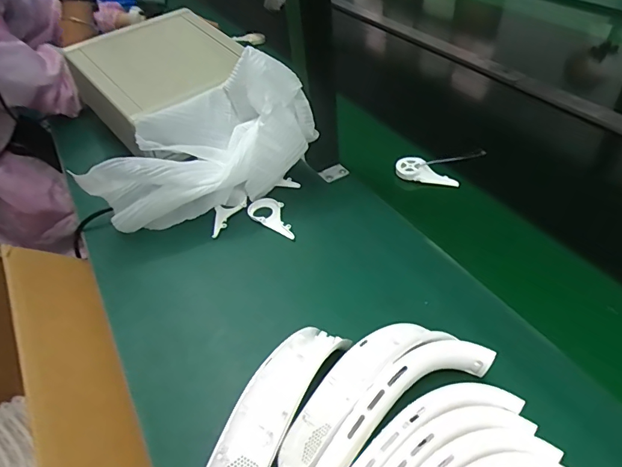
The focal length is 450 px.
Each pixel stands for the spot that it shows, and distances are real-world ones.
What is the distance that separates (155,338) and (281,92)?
0.348 m

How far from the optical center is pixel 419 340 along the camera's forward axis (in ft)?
1.363

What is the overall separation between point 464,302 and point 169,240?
393mm

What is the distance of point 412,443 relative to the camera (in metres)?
0.356

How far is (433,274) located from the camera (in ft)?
1.724

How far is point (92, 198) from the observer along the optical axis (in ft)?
2.024

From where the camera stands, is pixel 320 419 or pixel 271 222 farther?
pixel 271 222

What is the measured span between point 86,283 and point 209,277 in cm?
15.9

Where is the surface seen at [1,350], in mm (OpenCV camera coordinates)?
(-443, 167, 641)

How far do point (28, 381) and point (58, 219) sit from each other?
0.609 m

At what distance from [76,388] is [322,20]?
499mm

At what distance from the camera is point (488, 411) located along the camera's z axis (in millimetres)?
369

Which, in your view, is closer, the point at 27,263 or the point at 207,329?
the point at 207,329

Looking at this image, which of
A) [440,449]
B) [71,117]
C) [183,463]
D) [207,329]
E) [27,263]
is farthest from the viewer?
[71,117]

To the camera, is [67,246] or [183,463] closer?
[183,463]

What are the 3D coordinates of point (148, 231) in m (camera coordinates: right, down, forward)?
(-0.231, -0.003, 0.636)

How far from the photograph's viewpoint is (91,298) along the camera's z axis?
0.558 meters

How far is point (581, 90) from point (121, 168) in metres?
1.972

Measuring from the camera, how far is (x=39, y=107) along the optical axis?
2.964ft

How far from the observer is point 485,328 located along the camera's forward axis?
47.1 cm

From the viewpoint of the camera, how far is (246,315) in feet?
1.697

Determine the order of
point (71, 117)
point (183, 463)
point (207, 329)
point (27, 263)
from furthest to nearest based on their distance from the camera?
point (71, 117)
point (27, 263)
point (207, 329)
point (183, 463)

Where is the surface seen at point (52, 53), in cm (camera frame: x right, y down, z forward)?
(-42.7, -29.7, 73.8)
